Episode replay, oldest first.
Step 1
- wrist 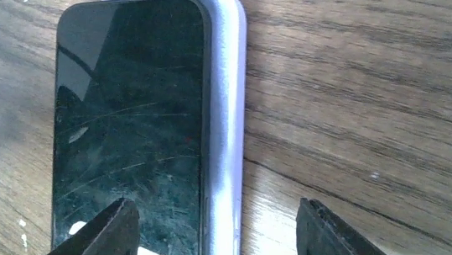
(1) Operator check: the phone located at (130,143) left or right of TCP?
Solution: left
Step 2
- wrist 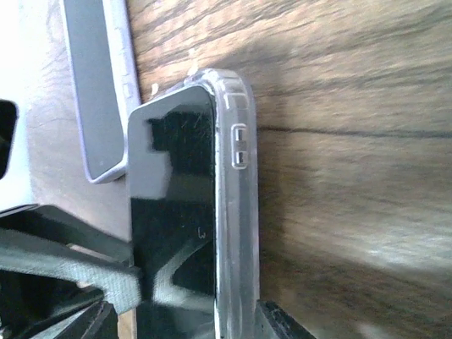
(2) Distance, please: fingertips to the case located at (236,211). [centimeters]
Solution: 3.5 cm
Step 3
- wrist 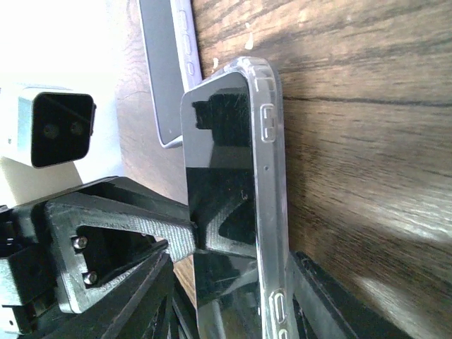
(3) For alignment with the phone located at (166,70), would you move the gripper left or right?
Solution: left
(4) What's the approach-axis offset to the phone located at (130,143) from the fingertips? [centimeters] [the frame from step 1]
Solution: 4.0 cm
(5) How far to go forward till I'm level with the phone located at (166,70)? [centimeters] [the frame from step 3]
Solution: 12.1 cm
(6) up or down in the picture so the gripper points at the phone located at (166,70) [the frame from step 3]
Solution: up
